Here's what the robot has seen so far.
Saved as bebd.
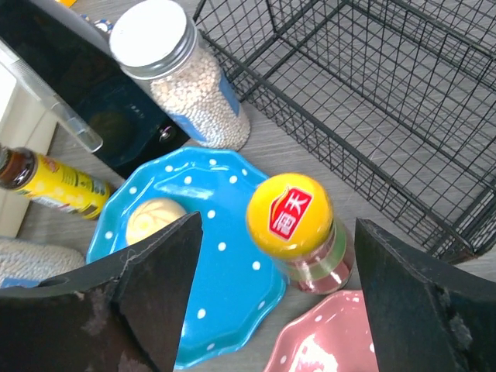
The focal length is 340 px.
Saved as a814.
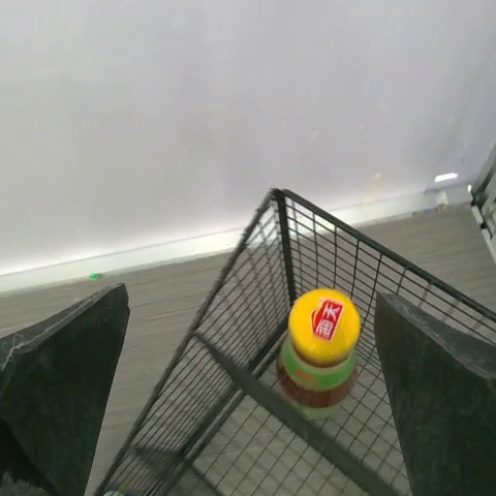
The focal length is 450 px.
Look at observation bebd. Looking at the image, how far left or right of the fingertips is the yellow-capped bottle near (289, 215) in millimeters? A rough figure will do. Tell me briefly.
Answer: My estimate is 5 millimetres to the right.
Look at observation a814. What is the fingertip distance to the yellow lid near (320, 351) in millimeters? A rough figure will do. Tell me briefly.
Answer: Something like 72 millimetres.
